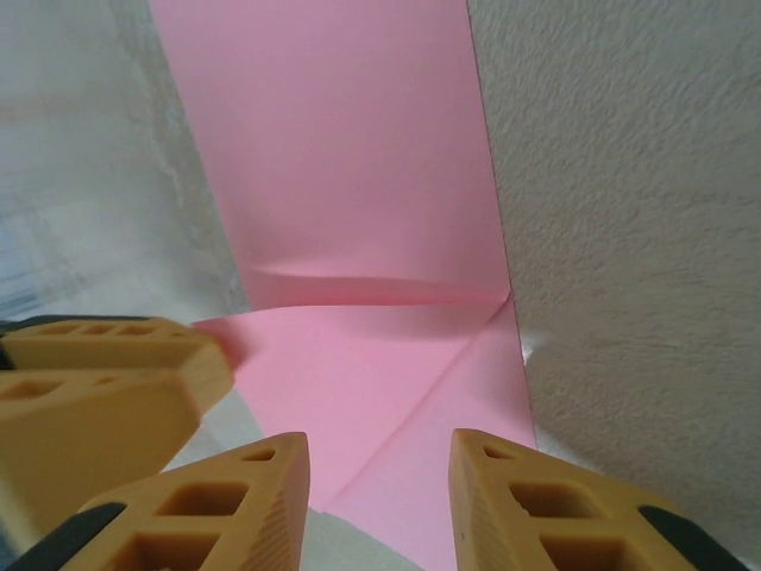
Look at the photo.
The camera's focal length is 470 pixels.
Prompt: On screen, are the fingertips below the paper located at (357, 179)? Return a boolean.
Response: True

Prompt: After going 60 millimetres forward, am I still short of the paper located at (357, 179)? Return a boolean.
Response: False

